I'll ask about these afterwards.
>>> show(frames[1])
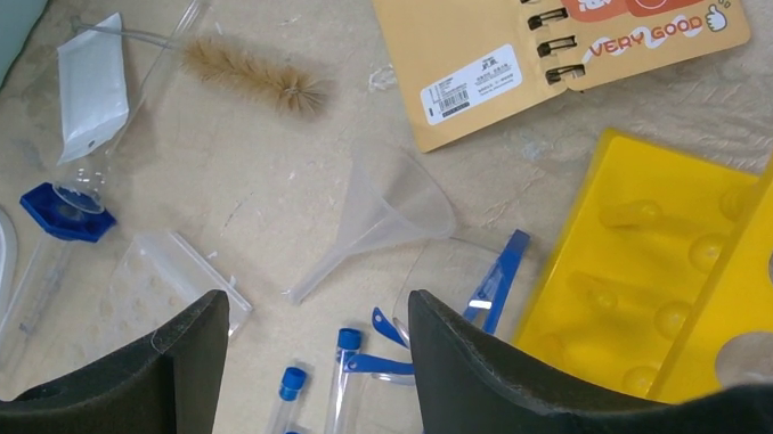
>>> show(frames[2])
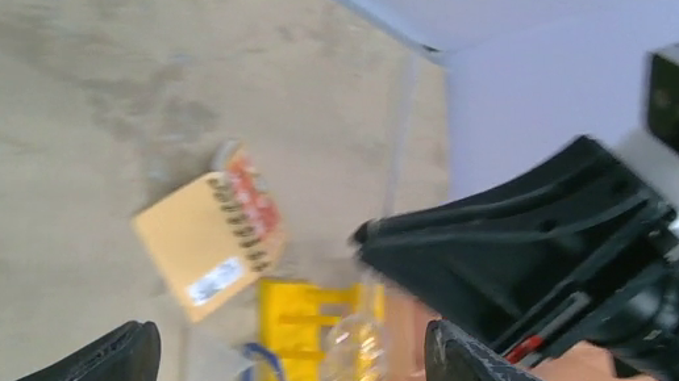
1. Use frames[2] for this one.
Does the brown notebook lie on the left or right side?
Left
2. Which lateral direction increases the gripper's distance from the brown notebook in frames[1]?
Left
